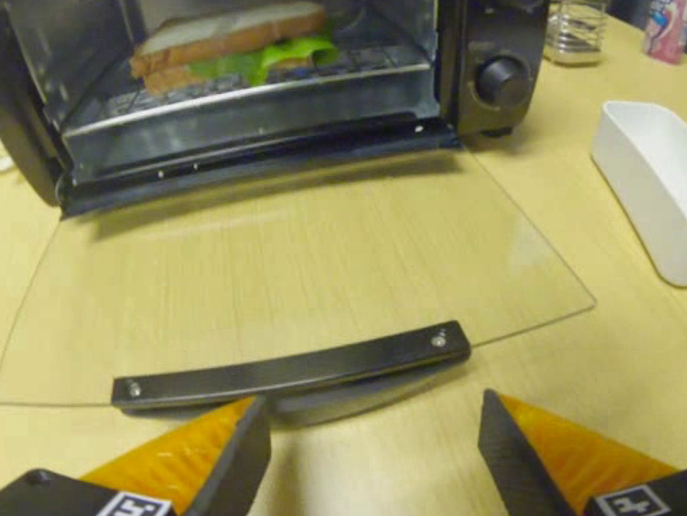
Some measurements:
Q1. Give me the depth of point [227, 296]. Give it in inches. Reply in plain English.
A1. Seen from the camera, point [227, 296] lies at a depth of 9.3 in.

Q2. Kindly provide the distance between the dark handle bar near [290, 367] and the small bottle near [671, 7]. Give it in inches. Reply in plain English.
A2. From the dark handle bar near [290, 367] to the small bottle near [671, 7] it is 24.4 in.

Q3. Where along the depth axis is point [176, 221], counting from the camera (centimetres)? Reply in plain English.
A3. In this image, the depth of point [176, 221] is roughly 27.8 cm.

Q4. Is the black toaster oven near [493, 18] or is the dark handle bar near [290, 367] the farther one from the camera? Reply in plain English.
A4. Between the dark handle bar near [290, 367] and the black toaster oven near [493, 18], the one that lies farther from the camera is the black toaster oven.

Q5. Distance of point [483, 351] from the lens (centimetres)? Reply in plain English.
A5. Point [483, 351] appears at a camera distance of 19.8 cm.

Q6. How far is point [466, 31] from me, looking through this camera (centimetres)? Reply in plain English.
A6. The estimated depth of point [466, 31] from the camera is 21.2 cm.

